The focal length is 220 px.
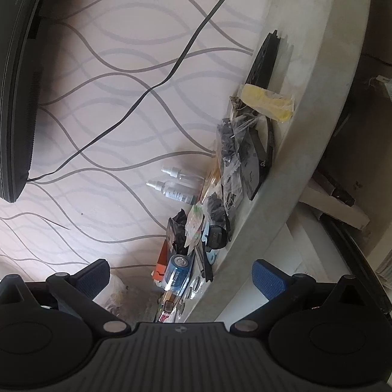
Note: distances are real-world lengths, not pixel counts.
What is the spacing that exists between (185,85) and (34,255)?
89.3 centimetres

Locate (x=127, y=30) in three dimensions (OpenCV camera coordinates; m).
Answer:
(-0.150, -0.387, 0.402)

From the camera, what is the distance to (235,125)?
0.777ft

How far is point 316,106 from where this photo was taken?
0.127 metres

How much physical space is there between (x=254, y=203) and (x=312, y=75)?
3.95 inches

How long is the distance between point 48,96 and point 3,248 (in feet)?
2.761

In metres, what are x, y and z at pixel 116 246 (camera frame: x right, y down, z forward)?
(-0.256, 0.159, 0.679)

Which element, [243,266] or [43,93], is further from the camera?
[43,93]

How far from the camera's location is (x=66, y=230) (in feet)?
2.222

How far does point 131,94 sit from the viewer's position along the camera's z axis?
0.476m

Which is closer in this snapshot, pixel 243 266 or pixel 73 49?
pixel 243 266

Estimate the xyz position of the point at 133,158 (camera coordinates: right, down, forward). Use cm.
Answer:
(-15.6, -9.5, 54.6)

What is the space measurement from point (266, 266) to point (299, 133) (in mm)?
88

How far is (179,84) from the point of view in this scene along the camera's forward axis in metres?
0.459

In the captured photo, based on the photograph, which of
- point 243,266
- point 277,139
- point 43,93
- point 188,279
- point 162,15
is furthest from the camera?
point 43,93

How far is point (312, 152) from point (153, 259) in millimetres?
630

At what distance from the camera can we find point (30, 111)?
424mm

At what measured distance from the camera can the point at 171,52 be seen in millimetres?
428

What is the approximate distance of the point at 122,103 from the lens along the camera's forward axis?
48.6cm

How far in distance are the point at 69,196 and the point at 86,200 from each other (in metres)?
0.062

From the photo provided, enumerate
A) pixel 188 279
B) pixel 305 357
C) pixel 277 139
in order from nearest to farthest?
pixel 305 357
pixel 277 139
pixel 188 279

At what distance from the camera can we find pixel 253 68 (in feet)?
0.936

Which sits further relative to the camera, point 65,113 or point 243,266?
point 65,113
